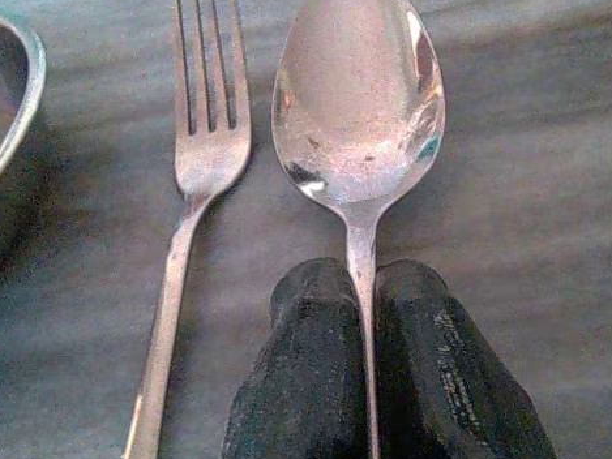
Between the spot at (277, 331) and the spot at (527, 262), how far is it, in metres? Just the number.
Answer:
0.059
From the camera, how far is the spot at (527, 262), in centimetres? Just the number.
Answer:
10.6
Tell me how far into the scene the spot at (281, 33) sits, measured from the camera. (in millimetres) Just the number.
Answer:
177
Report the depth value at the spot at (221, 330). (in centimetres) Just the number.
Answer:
11.1
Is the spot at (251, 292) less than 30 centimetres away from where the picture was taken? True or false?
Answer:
true
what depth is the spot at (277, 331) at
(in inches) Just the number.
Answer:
3.0
